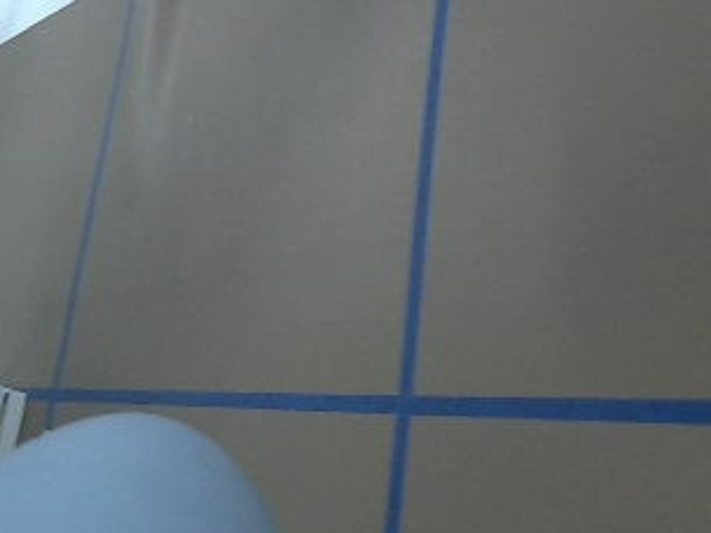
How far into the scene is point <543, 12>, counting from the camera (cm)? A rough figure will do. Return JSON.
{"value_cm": 56}
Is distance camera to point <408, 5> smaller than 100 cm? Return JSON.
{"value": true}
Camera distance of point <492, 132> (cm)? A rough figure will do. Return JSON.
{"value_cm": 57}
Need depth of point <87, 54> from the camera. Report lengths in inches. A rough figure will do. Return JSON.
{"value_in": 39}
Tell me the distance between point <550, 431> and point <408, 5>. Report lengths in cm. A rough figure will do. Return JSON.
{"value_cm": 28}
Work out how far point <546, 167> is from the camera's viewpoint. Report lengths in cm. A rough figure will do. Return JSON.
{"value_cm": 54}
